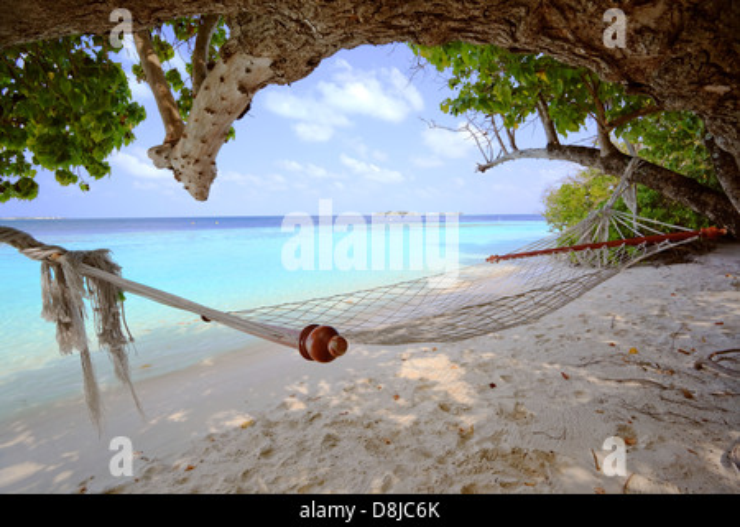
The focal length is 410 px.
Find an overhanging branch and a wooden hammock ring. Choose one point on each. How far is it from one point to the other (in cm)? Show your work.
Overhanging branch: pixel (158, 86), depth ≈ 109.4 cm
Wooden hammock ring: pixel (321, 343), depth ≈ 62.2 cm
Offset in the image plane ≈ 76.2 cm
Depth offset = 109.4 - 62.2 = 47.2 cm
Distance = √(offset in the image plane² + depth offset²) = √(76.2² + 47.2²) = 89.6 cm
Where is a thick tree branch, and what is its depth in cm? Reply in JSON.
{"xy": [212, 121], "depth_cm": 97.4}
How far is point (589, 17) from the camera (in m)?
0.718
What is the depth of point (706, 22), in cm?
71.8
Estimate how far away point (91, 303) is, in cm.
79.5
